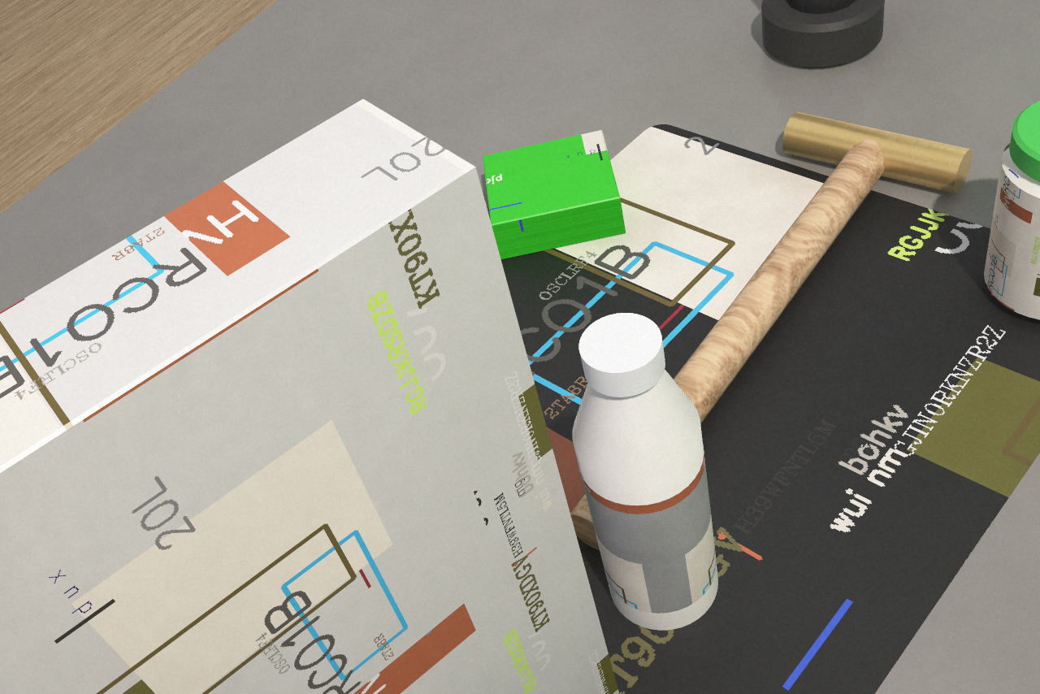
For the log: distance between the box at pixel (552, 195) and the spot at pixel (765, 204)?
0.133 m
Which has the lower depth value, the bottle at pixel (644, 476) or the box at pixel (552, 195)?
the bottle
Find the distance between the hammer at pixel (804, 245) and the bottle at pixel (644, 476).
0.253 m
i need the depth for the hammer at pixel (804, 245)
0.600 m
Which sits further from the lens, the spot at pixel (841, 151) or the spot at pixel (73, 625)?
the spot at pixel (841, 151)
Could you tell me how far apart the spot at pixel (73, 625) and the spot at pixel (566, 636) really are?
0.204 m
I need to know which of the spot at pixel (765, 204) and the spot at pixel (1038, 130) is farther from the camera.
the spot at pixel (765, 204)
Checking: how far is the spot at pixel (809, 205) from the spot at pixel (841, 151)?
0.061 m
